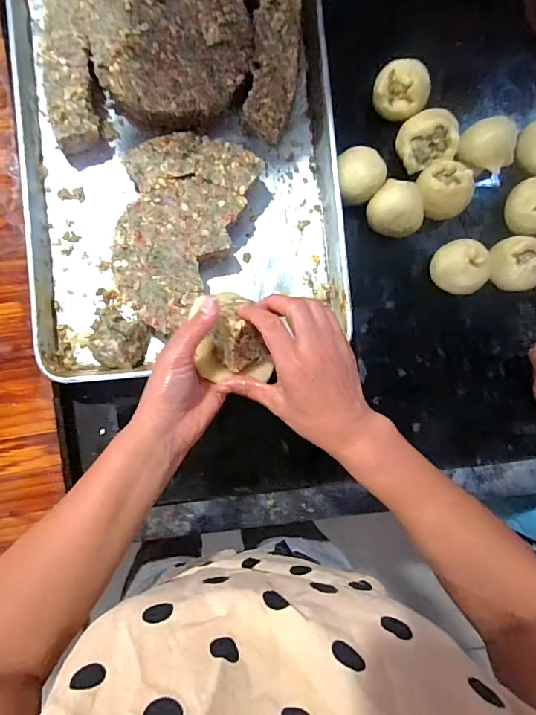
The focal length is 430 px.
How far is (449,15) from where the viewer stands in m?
0.72

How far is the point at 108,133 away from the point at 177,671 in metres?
0.60

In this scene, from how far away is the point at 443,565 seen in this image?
364 mm

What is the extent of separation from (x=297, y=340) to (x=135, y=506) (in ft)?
0.62

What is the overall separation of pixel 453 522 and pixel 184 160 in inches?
19.09

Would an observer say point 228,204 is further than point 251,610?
Yes

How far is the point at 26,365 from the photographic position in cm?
51.6

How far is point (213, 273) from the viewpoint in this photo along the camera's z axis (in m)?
0.59

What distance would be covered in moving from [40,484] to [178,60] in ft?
1.86

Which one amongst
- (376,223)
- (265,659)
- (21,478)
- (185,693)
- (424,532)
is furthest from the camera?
(376,223)

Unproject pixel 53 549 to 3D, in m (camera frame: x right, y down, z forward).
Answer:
(-0.156, 0.138, 0.303)

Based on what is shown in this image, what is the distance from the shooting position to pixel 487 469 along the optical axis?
0.67 m

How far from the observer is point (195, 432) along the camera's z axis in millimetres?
374

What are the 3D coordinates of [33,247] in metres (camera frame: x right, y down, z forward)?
(-0.295, -0.139, 0.517)

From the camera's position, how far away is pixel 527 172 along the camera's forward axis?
25.48 inches

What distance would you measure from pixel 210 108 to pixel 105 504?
1.628 feet

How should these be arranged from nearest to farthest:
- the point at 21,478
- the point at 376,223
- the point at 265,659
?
the point at 265,659
the point at 21,478
the point at 376,223

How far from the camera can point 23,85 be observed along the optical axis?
525 millimetres

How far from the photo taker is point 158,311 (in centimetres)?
52.2

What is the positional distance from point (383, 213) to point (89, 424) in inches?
19.38

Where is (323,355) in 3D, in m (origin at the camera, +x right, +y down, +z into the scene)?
(0.045, -0.002, 0.366)

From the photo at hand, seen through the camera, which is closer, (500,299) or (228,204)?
(228,204)

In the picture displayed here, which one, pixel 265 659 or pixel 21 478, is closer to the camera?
pixel 265 659
